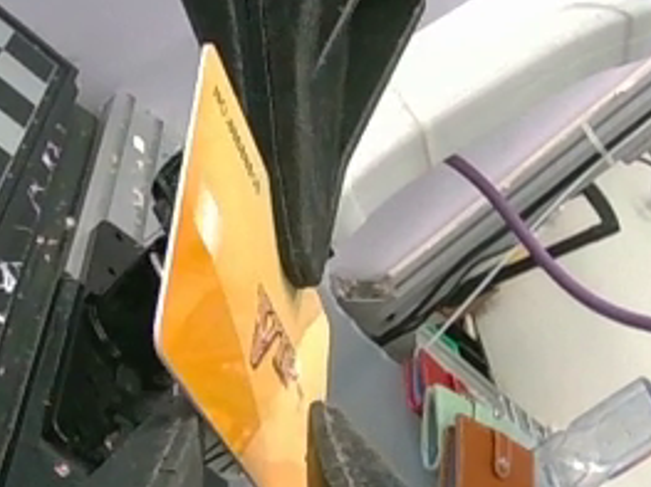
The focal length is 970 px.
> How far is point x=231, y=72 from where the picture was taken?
17.3 centimetres
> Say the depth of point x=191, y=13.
17.5 centimetres
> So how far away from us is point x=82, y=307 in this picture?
52.7 centimetres
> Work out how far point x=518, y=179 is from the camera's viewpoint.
78.8 centimetres
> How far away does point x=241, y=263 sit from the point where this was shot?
14.9 centimetres
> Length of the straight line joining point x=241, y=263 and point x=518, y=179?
66.2 centimetres
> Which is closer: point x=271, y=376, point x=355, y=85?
point x=271, y=376
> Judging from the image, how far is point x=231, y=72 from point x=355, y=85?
3.9 centimetres
